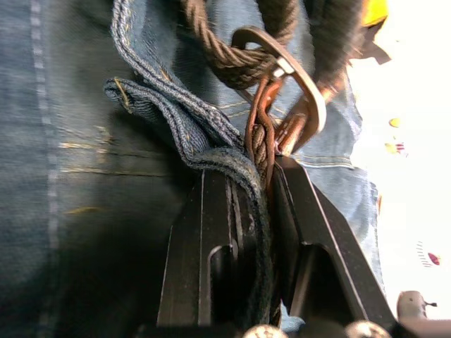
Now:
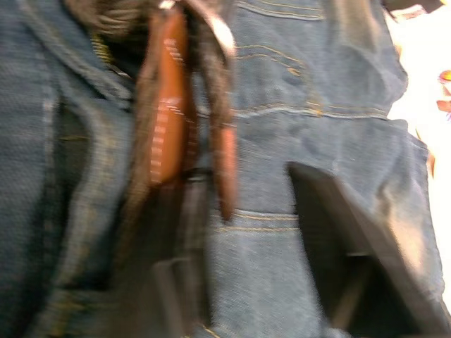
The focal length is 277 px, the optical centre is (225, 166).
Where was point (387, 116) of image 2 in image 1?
[352, 165]
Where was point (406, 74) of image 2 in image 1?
[361, 119]
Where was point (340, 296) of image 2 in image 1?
on the gripper
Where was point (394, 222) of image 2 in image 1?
hidden
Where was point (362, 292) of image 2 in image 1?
on the gripper
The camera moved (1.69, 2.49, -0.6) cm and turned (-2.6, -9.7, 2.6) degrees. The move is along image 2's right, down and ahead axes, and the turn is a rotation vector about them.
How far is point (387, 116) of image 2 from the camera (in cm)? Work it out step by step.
Match in image 1: (352, 165)
Lens distortion: small
Without the rotation = (352, 165) rotated by (2.6, 9.7, -2.6) degrees = (414, 144)
Parallax in y = 144 - 116 = 28 px
Pixels from centre = 144 - 166 = -22 px
Depth = (focal length * move down - pixels from centre * move ahead) / parallax = (277 * 2.49 - (-22) * (-0.6)) / 28 = (689.73 - 13.2) / 28 = 676.53 / 28 = 24.2 cm
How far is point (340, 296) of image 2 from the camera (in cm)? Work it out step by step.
Match in image 1: it moves with the camera, so can't triangulate
Depth ~ 6.6 cm
